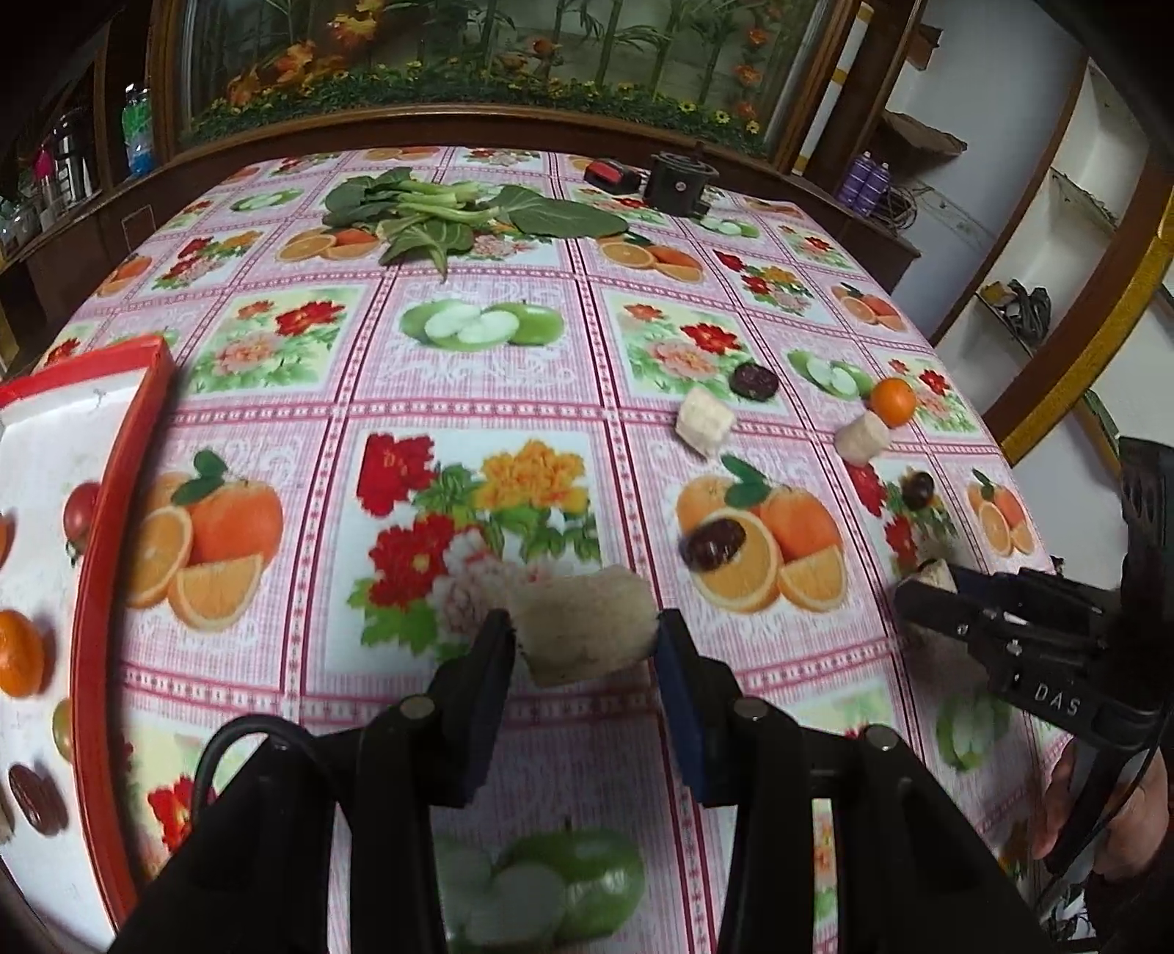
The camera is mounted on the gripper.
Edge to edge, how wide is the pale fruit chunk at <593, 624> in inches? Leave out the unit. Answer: 1.4
